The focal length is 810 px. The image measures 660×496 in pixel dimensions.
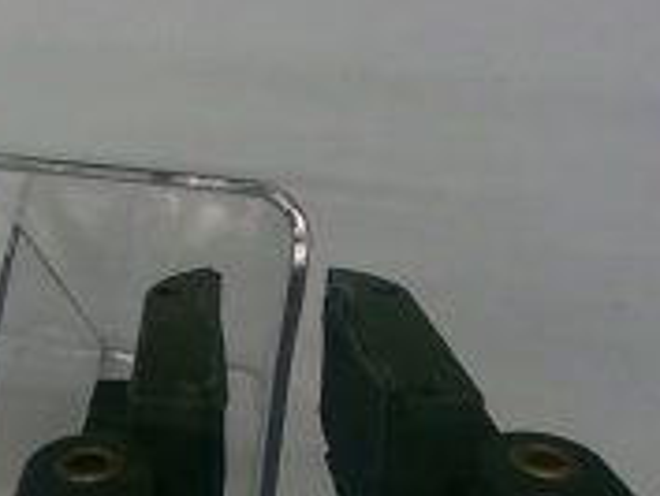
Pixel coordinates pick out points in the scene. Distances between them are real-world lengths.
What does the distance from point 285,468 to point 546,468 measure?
0.121m

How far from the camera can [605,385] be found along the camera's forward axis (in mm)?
201

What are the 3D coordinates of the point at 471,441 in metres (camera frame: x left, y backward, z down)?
(-0.013, -0.078, 0.018)

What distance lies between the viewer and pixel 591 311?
0.680ft

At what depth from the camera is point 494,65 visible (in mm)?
229

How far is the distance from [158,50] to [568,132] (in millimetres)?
111

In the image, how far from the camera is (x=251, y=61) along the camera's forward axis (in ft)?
0.734

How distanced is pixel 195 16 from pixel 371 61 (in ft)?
0.165

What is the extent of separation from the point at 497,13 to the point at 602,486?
0.184m

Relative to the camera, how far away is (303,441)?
19.0cm

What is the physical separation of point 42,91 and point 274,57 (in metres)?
0.064

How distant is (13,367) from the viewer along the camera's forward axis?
187mm

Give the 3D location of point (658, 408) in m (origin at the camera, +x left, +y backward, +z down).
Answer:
(-0.075, -0.201, 0.038)

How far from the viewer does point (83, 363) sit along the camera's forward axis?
19.1 cm

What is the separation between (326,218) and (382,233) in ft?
0.047

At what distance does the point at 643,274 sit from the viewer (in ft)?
0.695

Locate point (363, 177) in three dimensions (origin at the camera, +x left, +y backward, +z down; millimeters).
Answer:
(-8, -214, -18)

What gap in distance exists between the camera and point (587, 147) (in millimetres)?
223
